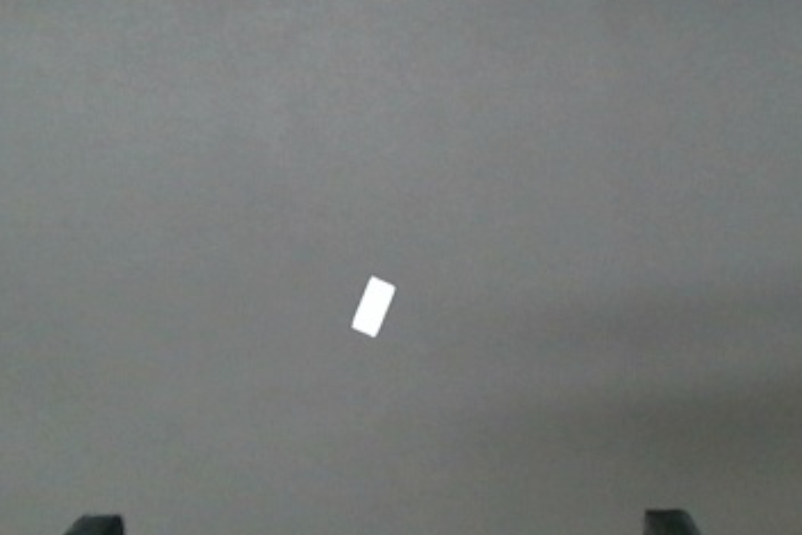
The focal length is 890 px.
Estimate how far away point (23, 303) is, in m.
0.57
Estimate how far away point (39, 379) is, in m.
0.58
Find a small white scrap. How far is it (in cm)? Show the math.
Position in the image: (374, 306)
Endpoints: (363, 332), (384, 280)
Apparent size = √((384 − 363)² + (332 − 280)²) = 56 px
Physical size ≈ 3.7 cm
Depth = focal length × physical size ÷ apparent size = 890 × 3.7 ÷ 56 = 58.8 cm
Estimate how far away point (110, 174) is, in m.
0.56
